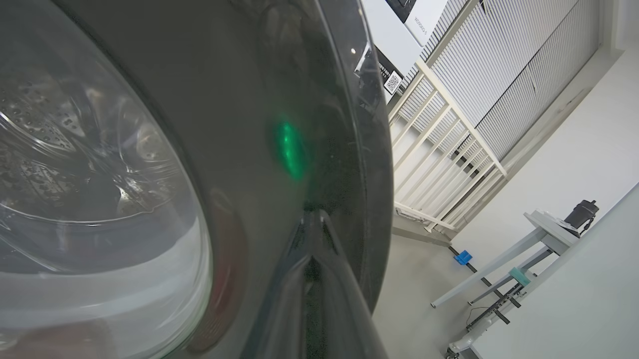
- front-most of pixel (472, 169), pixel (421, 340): pixel (421, 340)
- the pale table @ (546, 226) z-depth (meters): 1.03
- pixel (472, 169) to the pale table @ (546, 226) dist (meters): 0.95
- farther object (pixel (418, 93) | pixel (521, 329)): pixel (418, 93)
